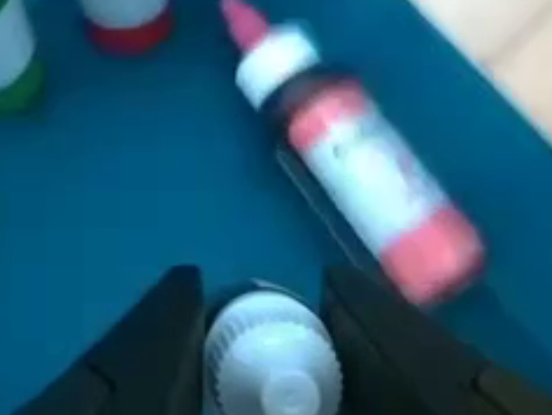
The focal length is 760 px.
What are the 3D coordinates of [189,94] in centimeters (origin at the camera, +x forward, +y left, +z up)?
(25.9, 3.0, 3.9)

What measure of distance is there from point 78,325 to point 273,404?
16.6 cm

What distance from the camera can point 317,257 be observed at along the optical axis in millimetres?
252

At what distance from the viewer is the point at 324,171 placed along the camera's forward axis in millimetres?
230

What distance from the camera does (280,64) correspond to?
23.3 centimetres

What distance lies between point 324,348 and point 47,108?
0.191 m

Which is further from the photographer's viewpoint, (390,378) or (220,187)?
(220,187)

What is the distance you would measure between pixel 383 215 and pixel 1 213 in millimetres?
124

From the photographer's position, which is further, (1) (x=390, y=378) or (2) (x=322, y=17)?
(2) (x=322, y=17)

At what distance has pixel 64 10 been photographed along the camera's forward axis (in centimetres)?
26.1

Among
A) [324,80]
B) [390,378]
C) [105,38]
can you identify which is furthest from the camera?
[105,38]

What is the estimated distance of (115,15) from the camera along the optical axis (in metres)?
0.234

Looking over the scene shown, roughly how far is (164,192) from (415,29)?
0.314 ft

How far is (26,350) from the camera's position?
0.235 metres

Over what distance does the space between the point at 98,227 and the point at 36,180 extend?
0.089 feet

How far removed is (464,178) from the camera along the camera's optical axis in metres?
0.233

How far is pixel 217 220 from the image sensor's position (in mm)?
251

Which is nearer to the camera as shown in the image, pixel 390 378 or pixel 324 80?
pixel 390 378

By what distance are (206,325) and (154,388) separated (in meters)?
0.026

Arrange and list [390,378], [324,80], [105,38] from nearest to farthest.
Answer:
[390,378] → [324,80] → [105,38]

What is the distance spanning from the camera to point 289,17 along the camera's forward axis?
0.246m

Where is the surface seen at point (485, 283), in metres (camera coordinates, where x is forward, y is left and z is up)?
(0.244, -0.064, -0.023)

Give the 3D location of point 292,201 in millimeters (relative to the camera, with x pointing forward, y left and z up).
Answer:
(255, -5, 2)
